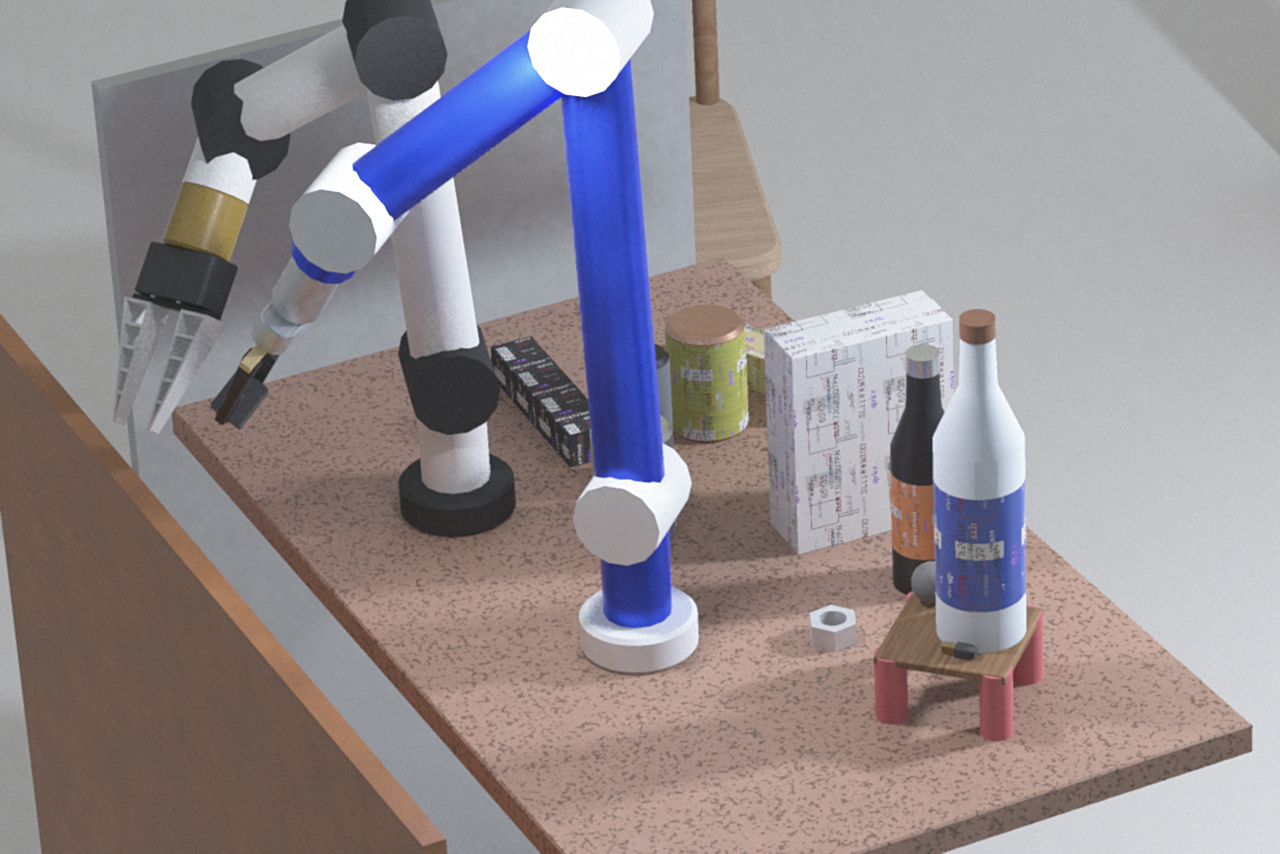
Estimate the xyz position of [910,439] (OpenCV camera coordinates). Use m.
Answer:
(0.234, 0.011, 4.565)

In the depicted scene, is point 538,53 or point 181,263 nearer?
point 538,53

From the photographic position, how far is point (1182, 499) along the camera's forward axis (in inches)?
244.56

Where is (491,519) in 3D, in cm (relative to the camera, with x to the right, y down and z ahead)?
(-13.4, 8.3, 475.8)

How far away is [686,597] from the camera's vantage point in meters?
4.587

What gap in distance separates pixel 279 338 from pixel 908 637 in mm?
589

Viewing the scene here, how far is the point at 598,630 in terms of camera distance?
4547mm

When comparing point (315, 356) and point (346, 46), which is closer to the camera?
point (346, 46)

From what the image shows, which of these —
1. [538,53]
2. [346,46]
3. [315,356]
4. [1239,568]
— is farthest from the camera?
[1239,568]

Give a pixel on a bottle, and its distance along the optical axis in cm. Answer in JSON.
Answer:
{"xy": [979, 502], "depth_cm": 436.2}

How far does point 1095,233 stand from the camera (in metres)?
6.796

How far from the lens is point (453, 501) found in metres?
4.745

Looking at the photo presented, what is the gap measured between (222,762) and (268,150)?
1.861 ft

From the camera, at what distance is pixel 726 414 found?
4871 mm

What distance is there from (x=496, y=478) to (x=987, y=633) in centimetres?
56.3

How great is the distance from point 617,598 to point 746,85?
2747 mm

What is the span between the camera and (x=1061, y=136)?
703.7 cm

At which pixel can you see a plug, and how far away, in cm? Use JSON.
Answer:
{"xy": [960, 650], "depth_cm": 442.4}

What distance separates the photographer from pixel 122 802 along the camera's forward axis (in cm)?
483.9
